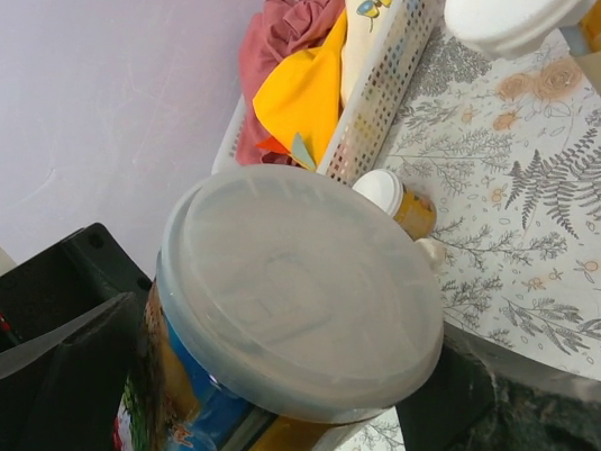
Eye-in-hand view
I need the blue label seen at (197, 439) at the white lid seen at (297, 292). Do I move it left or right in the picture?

Right.

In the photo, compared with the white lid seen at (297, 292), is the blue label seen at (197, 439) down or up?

Down.

